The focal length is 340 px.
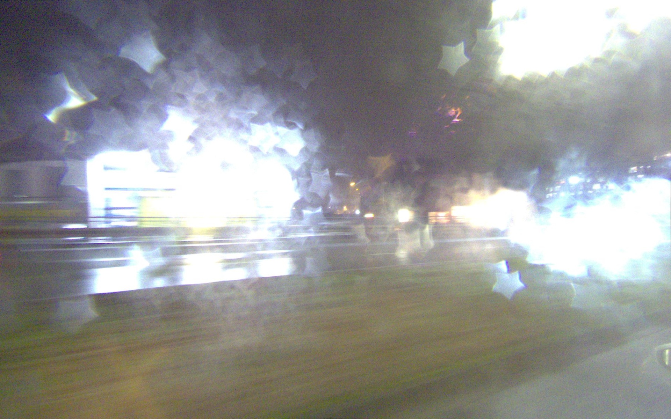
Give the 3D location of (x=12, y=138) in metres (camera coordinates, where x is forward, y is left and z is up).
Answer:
(11.55, 10.94, 2.38)

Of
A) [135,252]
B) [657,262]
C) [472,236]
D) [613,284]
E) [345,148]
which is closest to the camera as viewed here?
[613,284]

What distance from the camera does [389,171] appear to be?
120 ft

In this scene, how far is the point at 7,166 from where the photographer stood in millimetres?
21591

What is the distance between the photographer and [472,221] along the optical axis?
20873 mm

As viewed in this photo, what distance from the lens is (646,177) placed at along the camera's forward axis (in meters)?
10.9

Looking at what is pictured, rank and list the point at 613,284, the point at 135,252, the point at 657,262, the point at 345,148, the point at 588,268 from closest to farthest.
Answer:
the point at 613,284
the point at 588,268
the point at 657,262
the point at 135,252
the point at 345,148

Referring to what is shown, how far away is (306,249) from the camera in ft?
49.5

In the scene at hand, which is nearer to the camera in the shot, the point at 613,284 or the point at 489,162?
the point at 613,284

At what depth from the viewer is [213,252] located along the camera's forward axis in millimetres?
12691

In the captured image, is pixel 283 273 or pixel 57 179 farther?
pixel 57 179

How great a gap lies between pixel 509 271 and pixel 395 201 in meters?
28.8

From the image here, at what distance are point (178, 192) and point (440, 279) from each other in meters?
24.8

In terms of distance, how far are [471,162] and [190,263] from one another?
683 inches

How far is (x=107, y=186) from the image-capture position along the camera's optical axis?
82.5 feet

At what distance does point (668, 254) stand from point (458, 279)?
32.2 feet

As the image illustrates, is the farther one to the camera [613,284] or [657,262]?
[657,262]

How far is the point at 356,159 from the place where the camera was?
55.3 ft

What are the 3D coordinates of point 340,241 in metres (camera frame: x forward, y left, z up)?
(16.06, -0.11, -1.34)

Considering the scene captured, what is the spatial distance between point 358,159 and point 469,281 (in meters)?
11.0

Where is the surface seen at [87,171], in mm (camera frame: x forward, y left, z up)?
(22455, 16378, 2516)

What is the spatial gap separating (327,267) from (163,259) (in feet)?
18.5

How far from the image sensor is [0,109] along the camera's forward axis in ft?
36.9
